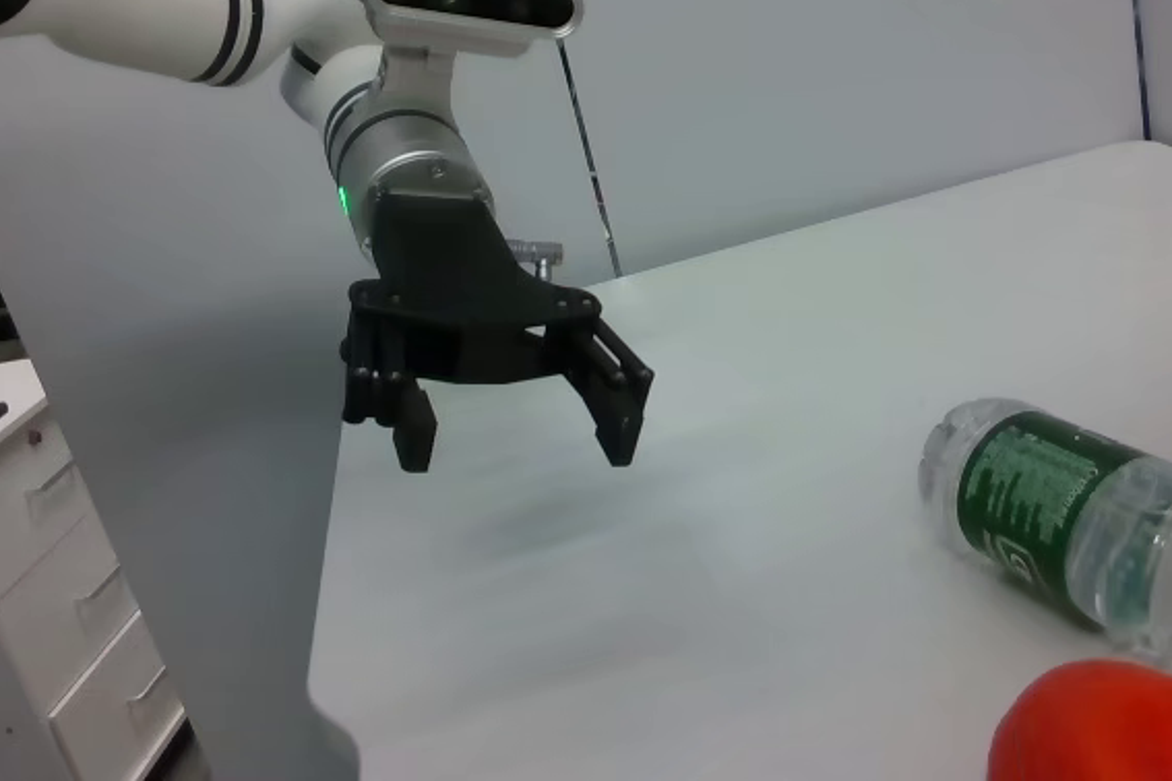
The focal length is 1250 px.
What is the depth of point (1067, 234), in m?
0.785
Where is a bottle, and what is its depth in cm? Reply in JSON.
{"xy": [1133, 542], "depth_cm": 40.2}
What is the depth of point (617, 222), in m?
0.887
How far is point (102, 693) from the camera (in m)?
1.328
